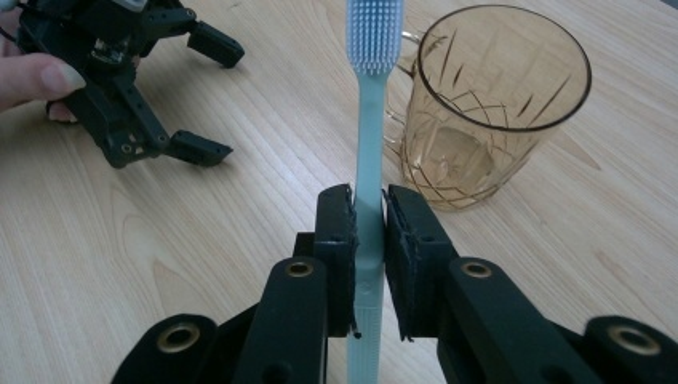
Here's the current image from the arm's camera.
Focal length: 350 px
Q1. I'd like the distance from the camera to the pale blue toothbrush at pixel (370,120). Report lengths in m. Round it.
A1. Approximately 0.10m.

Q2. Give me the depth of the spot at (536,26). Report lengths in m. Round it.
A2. Estimated at 0.17m.

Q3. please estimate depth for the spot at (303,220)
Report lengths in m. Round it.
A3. Estimated at 0.24m.

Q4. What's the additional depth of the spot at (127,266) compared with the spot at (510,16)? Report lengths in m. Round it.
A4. by 0.05m

